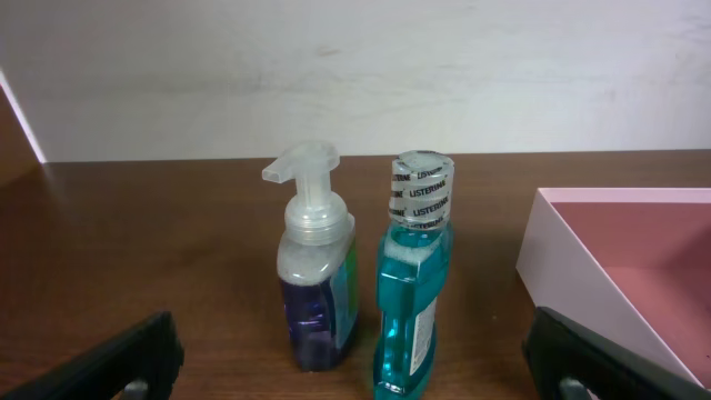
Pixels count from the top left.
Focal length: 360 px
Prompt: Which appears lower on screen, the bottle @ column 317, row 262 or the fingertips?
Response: In the 2D image, the fingertips appear lower than the bottle @ column 317, row 262.

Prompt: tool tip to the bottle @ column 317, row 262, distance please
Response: Looks like 13.1 centimeters.

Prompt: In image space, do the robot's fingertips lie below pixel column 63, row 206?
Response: Yes.

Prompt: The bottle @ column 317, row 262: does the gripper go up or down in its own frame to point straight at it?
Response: It's down in the gripper's frame.

